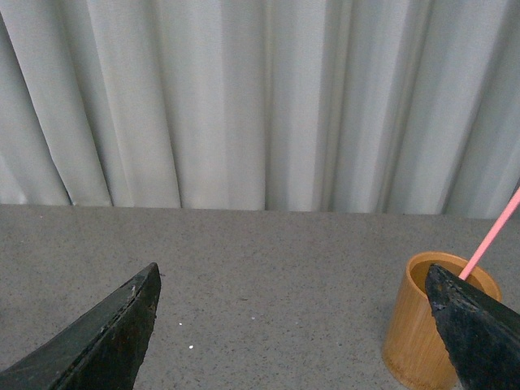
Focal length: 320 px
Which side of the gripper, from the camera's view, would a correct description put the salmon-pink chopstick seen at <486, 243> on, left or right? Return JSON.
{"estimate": "right"}
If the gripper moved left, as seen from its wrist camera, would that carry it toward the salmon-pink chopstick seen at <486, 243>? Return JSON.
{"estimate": "no"}
